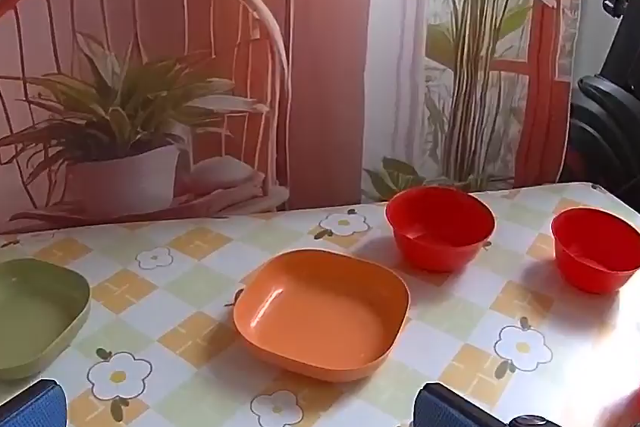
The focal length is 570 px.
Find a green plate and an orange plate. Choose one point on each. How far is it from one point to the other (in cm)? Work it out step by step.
Green plate: at (17, 313), depth ~ 56.6 cm
Orange plate: at (316, 313), depth ~ 54.4 cm
Offset across the image ~ 30.7 cm
Depth offset = 56.6 - 54.4 = 2.2 cm
Total distance = sqrt(offset across the image**2 + depth offset**2) = sqrt(30.7**2 + 2.2**2) = 30.8 cm
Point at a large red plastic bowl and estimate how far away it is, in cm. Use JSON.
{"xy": [438, 227], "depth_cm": 63.2}
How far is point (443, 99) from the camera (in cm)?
79.2
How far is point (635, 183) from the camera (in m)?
0.80
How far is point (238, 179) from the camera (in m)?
0.78
